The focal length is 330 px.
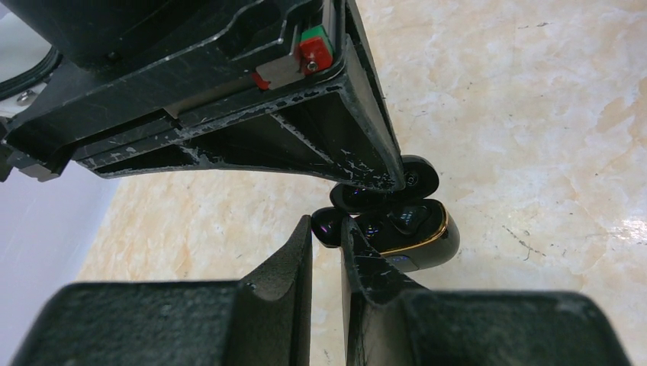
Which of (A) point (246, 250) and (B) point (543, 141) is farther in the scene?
(A) point (246, 250)

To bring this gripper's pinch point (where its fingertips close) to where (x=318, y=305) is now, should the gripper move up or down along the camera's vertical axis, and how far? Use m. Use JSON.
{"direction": "down", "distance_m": 0.087}

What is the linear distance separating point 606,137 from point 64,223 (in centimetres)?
70.5

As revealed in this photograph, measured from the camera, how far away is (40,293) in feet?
1.666

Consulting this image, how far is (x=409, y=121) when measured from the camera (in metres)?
0.315

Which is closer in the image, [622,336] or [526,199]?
[622,336]

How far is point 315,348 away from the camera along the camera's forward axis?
27.2cm

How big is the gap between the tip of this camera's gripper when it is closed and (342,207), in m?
0.011

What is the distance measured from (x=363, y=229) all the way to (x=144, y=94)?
0.331ft

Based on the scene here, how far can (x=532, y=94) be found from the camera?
10.44 inches

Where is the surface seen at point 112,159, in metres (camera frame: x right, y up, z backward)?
(-0.072, 0.008, -0.109)

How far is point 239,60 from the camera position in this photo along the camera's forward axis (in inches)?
2.73

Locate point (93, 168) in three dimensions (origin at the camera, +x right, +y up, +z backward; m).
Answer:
(-0.082, 0.005, -0.113)

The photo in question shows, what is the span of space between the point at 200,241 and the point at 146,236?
11.9 centimetres

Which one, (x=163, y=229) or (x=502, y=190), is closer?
(x=502, y=190)

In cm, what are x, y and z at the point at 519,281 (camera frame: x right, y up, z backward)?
(12.8, -6.6, -21.9)

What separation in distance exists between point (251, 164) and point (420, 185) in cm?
7.2

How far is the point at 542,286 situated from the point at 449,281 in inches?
2.31

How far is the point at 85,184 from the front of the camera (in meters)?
0.560

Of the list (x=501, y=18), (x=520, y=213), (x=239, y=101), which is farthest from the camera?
(x=501, y=18)

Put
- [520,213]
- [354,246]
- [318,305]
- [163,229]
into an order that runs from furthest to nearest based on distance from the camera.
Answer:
[163,229] > [318,305] > [520,213] > [354,246]

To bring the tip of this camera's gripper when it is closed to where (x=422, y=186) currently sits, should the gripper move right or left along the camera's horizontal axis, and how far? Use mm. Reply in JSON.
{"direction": "right", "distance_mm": 41}

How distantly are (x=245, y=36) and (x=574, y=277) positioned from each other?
0.237 m

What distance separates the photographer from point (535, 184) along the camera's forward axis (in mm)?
237

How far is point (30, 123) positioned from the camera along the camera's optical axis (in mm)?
86

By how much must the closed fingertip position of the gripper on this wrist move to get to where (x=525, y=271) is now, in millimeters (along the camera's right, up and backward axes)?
(132, -40, -70)

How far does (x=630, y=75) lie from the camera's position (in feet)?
0.771
